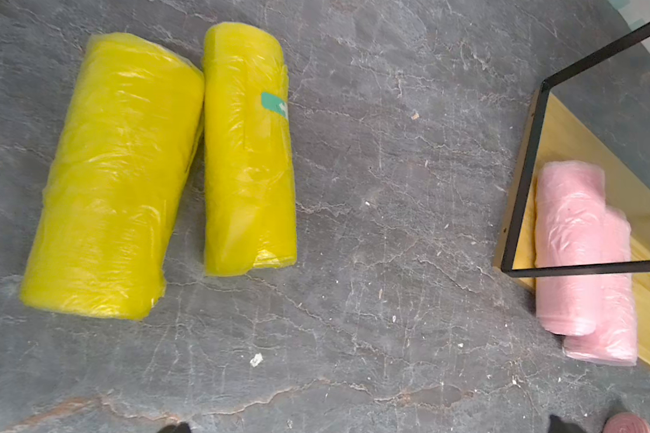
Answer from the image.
Input: Reading across the image the way English is read, which one comes later, the pink roll at pixel (570, 182) or the yellow roll at pixel (130, 131)?
Output: the pink roll
Input: If an editor dragged the two together until they overlapped, respecting occlusion by depth, which of the yellow roll at pixel (130, 131) or the pink roll at pixel (570, 182) would stay fully visible?
Output: the yellow roll
Input: Which way, leftward or rightward in the camera's view, must the pink roll at pixel (570, 182) be slid to knock into the yellow roll at pixel (130, 131)?
Output: leftward
Input: A helper must lay a rope straight from the camera to one object. Which requires the shortest rope, the yellow roll at pixel (130, 131) or the pink roll at pixel (570, 182)?
Output: the yellow roll
